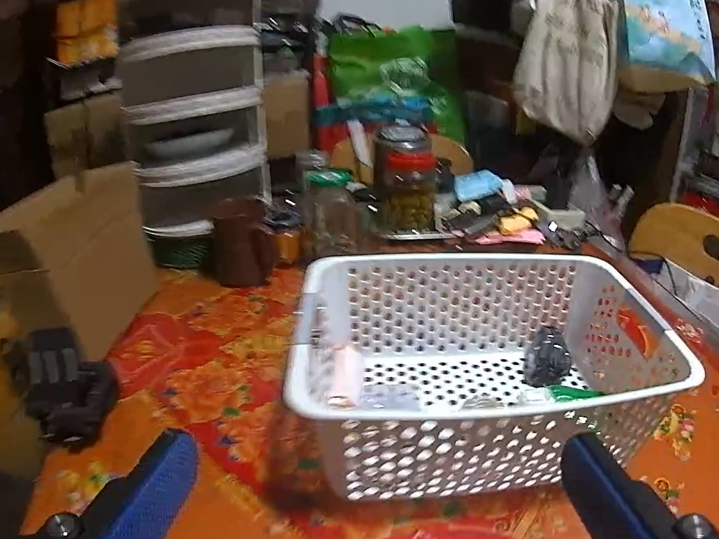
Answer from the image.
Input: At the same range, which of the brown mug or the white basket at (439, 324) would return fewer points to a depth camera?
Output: The brown mug.
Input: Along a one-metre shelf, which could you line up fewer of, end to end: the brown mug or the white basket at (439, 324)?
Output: The white basket.
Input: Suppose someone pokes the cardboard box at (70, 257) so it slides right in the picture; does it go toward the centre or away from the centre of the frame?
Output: Toward the centre.
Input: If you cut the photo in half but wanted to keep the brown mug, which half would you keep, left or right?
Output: Left.
